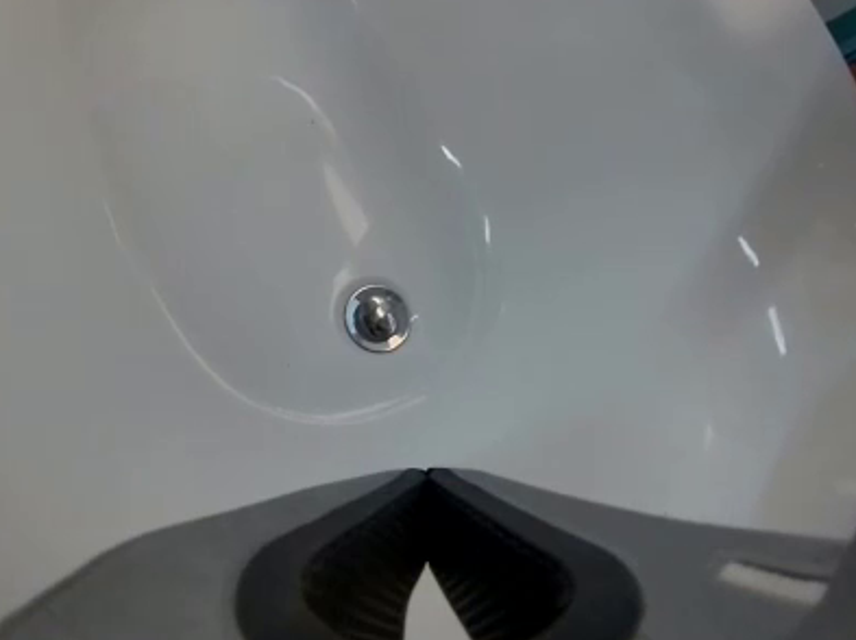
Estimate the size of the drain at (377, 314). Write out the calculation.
Physical size ≈ 6.5 cm
Opposite edges: (377, 286), (377, 351)
Apparent size = 351 − 286 = 65 px
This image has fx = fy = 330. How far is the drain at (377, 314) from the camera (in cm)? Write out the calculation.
Depth = focal length × physical size / apparent size = 330 × 6.5 / 65 = 33.0 cm
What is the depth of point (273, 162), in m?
0.303
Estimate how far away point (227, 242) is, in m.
0.285
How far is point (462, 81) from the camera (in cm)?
31.7
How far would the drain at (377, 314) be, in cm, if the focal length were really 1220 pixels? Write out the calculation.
Depth = focal length × physical size / apparent size = 1220 × 6.5 / 65 = 122.0 cm
